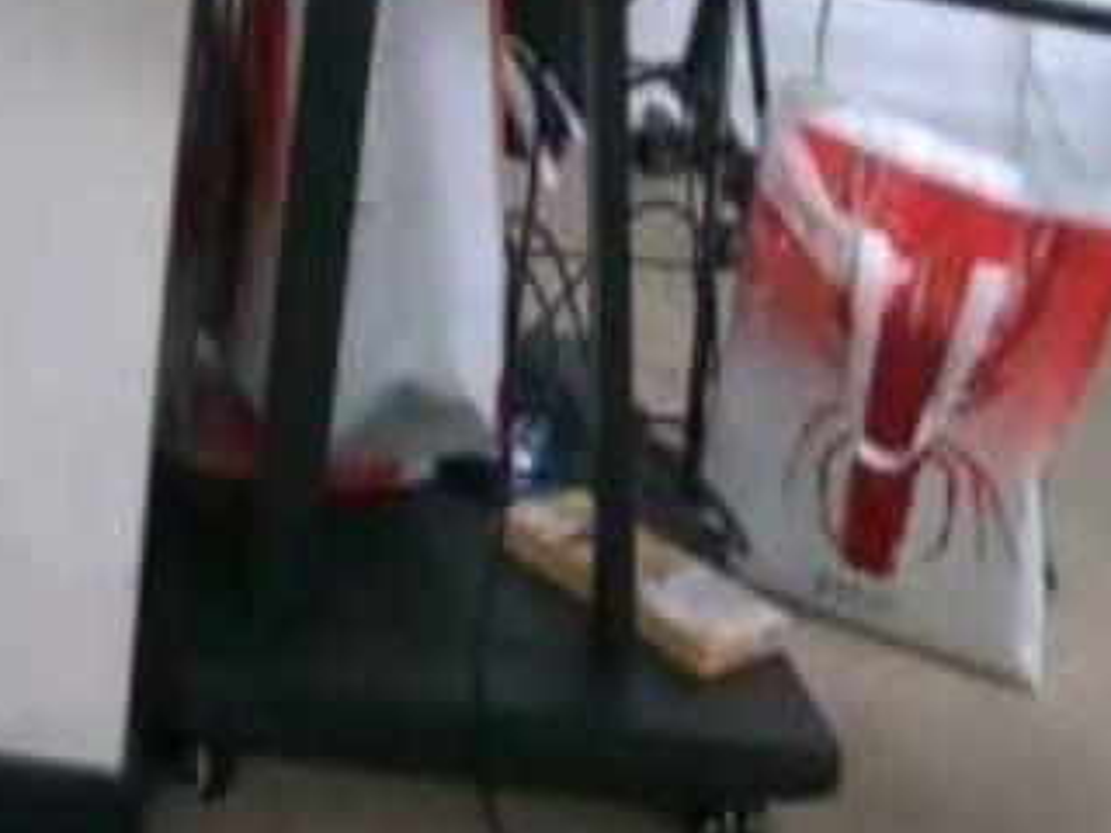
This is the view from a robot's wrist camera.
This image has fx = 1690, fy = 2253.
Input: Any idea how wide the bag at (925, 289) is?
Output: Roughly 0.26 metres.
